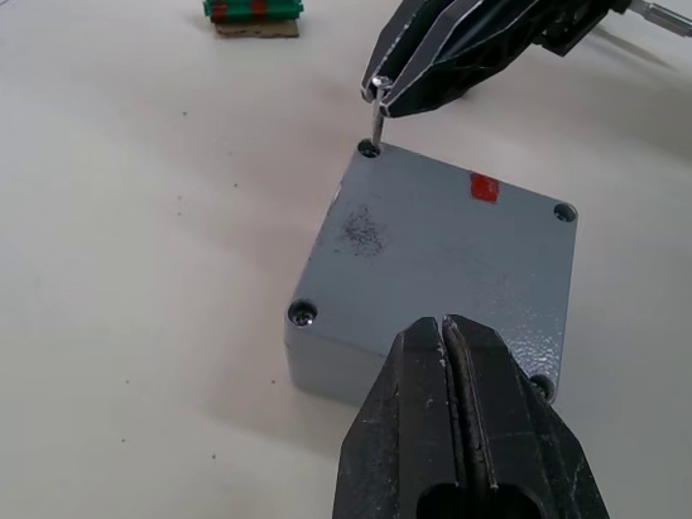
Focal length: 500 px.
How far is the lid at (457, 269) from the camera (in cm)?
14.9
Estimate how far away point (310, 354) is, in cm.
14.3
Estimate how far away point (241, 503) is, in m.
0.159
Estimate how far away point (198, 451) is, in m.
0.163
